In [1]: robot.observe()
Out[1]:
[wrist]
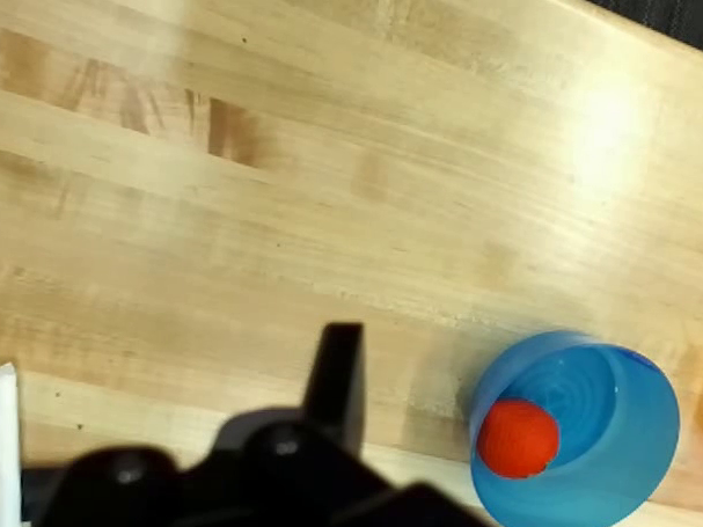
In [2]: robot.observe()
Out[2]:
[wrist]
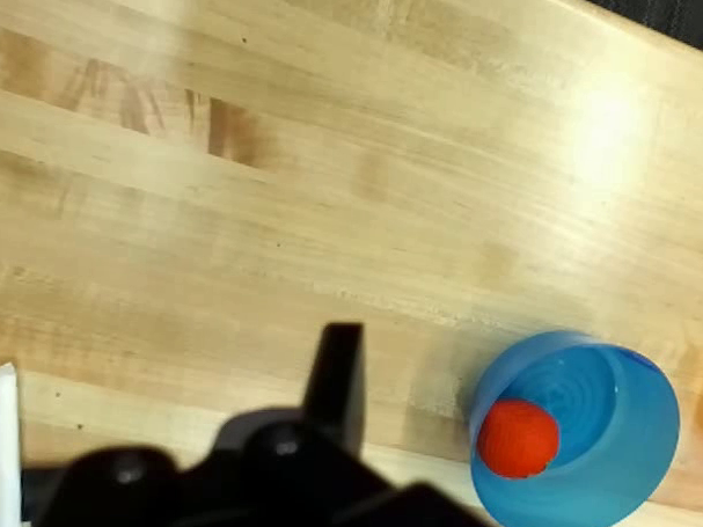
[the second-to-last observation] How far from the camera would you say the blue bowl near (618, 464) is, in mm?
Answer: 500
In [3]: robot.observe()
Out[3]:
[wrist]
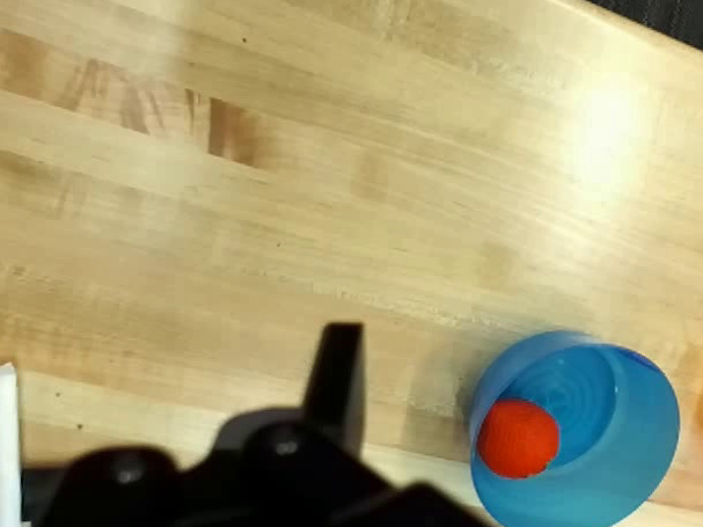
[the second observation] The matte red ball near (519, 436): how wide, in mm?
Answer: 41
